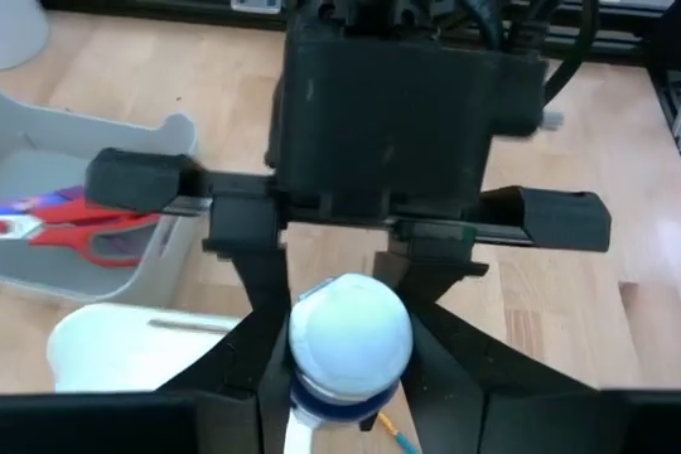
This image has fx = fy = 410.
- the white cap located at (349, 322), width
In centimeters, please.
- 2.6 cm
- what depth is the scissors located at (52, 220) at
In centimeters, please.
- 26.3 cm
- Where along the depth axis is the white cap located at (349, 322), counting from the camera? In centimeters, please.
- 8.4 cm
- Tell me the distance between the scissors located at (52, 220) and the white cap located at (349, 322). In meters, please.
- 0.249 m
